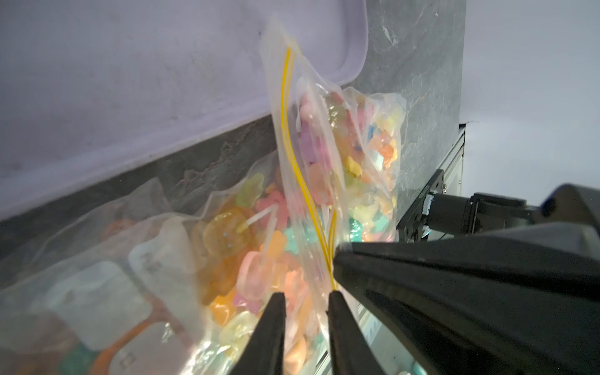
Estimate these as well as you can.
How far is the spot at pixel (403,145) away from the spot at pixel (77,220)? Report lengths in centimeters.
30
depth from camera for the spot at pixel (403,145)
Report lengths in centimeters.
27
Camera-to-spot at pixel (281,344) range? Report lengths in centimeters.
8
What's the distance from my viewpoint to the spot at pixel (56,316)? Report lengths in centimeters.
6
Tell me if the spot at pixel (59,180) is farther away than the spot at pixel (545,157).
no
What is the distance between the camera and the spot at pixel (135,187)? Report lengths in centimeters.
9
